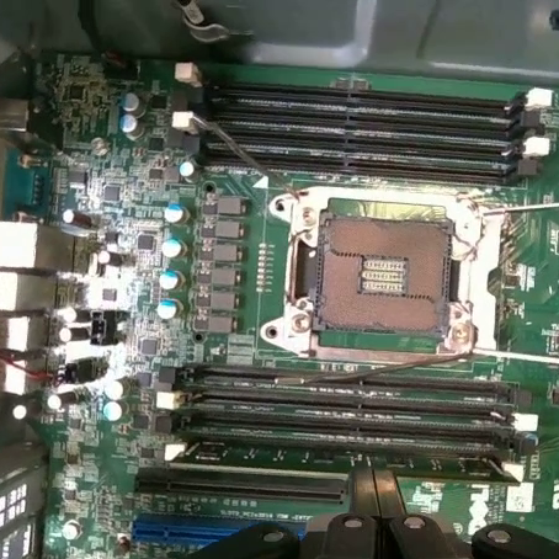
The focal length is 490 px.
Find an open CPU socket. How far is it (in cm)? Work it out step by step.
Location: (374, 272)
Endpoints: (460, 354), (465, 194)
Apparent size = √((465 - 460)² + (354 - 194)²) = 160 px
Real size ≈ 7.1 cm
Distance from the camera = focal length · real size / apparent size = 490 · 7.1 / 160 = 21.7 cm
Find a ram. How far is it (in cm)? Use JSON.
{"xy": [461, 467], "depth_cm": 20.0}
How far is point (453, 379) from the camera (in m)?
0.215
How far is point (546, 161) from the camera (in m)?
0.219
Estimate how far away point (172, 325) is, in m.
0.216
